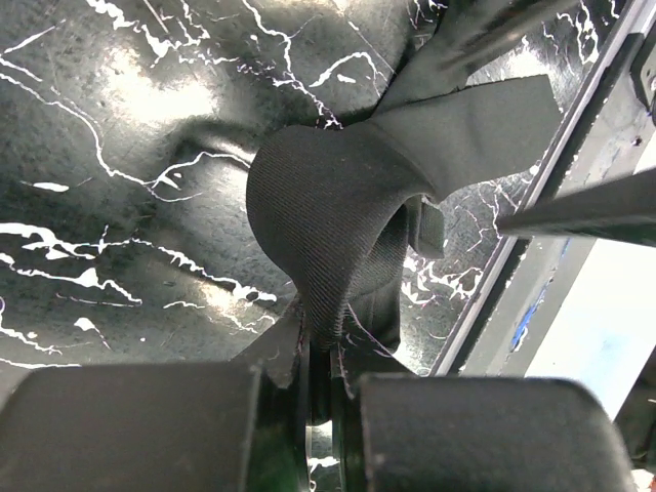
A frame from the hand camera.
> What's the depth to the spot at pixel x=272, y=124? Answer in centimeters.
18.9 centimeters
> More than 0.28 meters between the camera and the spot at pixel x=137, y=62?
no
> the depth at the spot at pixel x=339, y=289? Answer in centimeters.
10.1 centimeters
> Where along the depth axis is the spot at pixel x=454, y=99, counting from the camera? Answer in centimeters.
24.6 centimeters
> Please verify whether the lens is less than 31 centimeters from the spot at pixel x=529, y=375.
no
